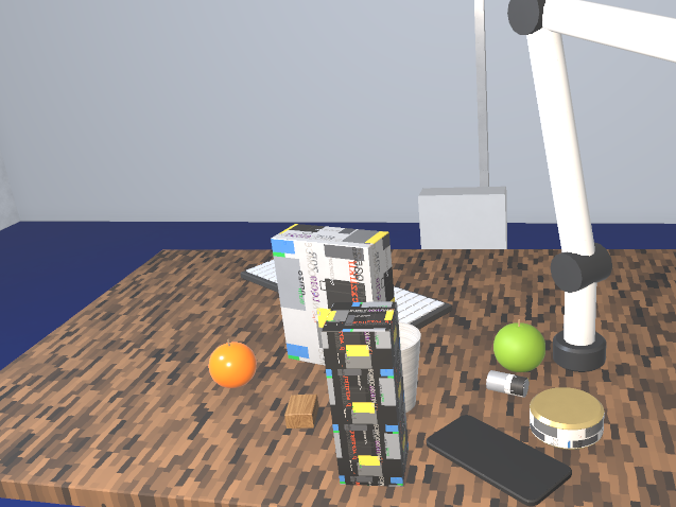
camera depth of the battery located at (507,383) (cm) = 90
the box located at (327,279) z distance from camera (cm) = 97
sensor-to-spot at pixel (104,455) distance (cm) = 89
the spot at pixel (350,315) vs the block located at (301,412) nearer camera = spot at pixel (350,315)
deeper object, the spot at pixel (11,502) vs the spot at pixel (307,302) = spot at pixel (11,502)
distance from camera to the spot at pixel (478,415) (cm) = 88
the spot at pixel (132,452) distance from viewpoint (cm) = 88
